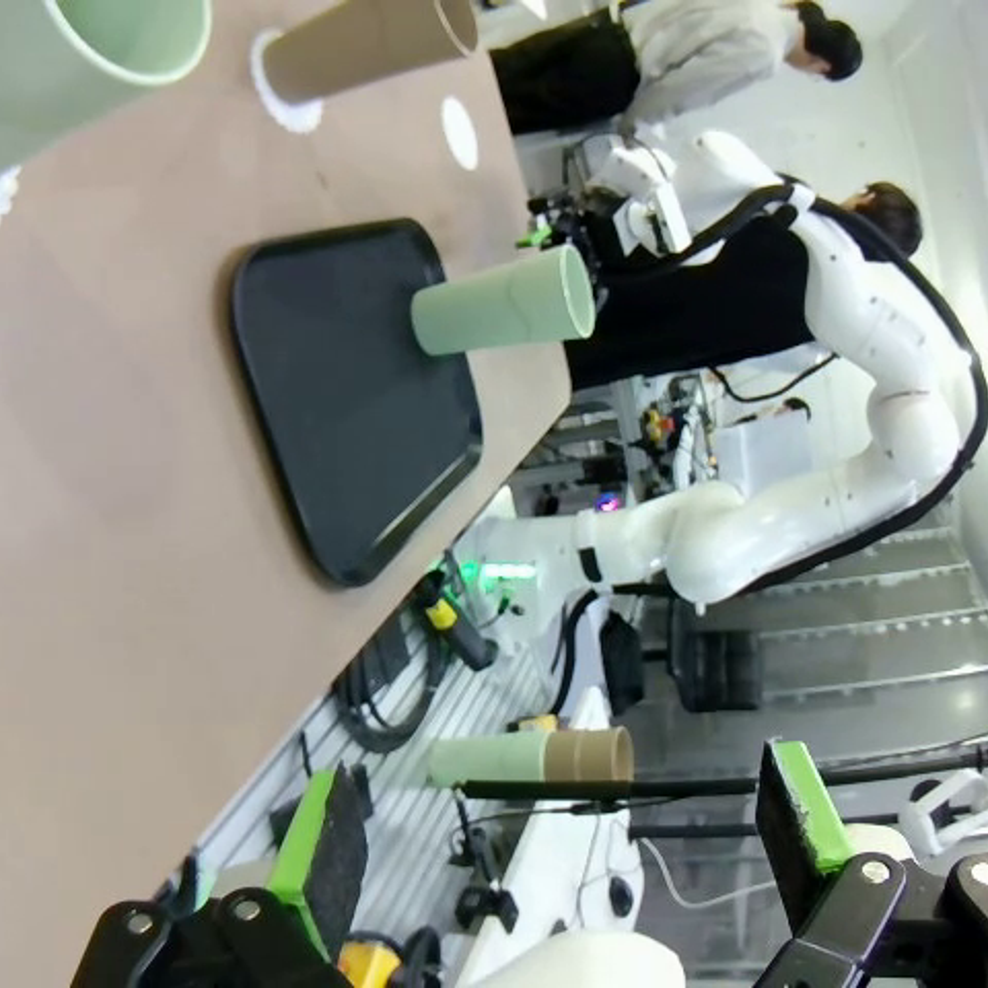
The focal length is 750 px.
Moving the black tray seen at (369, 420) over to the pale green cup seen at (530, 299) requires a horizontal shift in the frame to the right.
The side of the image the brown cup seen at (581, 756) must move toward to reach the black tray seen at (369, 420) is the left.
Vertical direction in the photo, the brown cup seen at (581, 756) to the pale green cup seen at (530, 299): up.
the on-screen vertical direction for getting the brown cup seen at (581, 756) to the black tray seen at (369, 420) is up
